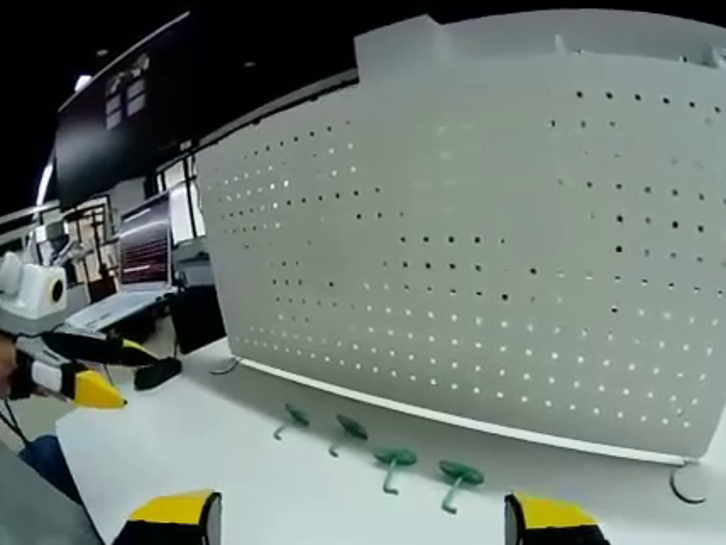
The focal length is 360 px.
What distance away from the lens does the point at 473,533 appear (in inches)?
8.48

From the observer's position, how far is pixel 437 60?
2.54 m

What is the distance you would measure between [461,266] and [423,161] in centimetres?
10.6

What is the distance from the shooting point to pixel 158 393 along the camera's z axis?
50.8 centimetres

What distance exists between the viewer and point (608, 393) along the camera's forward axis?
0.865 feet

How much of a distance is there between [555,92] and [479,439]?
13.59 inches

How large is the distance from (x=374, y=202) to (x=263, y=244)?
0.19m

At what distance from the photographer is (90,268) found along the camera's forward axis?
12.400 feet

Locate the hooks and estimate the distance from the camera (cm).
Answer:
(391, 462), 31.3 cm

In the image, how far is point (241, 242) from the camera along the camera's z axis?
1.684ft

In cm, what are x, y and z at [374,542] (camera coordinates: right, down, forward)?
(1.0, 20.8, 22.1)

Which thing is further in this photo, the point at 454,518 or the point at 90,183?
the point at 90,183

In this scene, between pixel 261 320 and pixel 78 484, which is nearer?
pixel 78 484

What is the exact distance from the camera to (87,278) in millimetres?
3752

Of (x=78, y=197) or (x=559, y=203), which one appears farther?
(x=78, y=197)

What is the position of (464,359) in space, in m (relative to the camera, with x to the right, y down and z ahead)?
(0.105, 0.087, 0.349)

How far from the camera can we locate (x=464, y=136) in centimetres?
30.0

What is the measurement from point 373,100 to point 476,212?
0.512 ft
